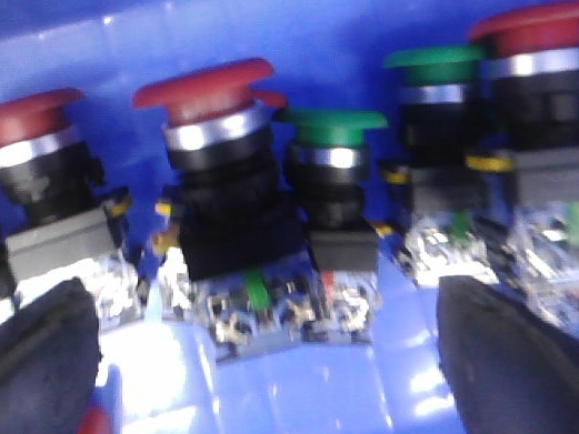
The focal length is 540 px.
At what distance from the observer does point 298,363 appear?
0.701ft

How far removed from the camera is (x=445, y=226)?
0.186 metres

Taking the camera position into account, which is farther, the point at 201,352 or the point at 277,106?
the point at 201,352

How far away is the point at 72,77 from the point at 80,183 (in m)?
0.045

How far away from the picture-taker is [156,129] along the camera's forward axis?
7.72 inches

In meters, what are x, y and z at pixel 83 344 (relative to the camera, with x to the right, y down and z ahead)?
(-0.034, 0.021, 0.091)

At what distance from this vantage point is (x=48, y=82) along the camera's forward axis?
188 mm

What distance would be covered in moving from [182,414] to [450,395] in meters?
0.105

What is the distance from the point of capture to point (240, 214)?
145mm

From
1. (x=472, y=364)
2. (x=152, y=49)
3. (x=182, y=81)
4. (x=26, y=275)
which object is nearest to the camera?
(x=472, y=364)

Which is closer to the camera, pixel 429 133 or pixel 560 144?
pixel 560 144

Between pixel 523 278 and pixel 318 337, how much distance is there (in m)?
0.061

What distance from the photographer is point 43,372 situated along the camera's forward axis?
0.078 m

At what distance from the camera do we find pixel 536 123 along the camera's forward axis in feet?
0.520

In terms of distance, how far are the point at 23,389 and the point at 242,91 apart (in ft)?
0.303

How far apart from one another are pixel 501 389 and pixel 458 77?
112 millimetres

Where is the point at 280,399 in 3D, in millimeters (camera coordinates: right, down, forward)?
(-4, 70, 216)

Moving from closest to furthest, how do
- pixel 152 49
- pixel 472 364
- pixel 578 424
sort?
pixel 578 424 < pixel 472 364 < pixel 152 49

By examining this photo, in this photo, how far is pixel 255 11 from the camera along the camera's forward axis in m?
0.195

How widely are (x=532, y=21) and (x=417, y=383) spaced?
5.48 inches

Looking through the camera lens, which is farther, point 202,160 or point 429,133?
point 429,133

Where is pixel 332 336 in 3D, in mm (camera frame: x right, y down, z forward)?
(14, 40, 186)

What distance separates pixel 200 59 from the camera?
194 mm
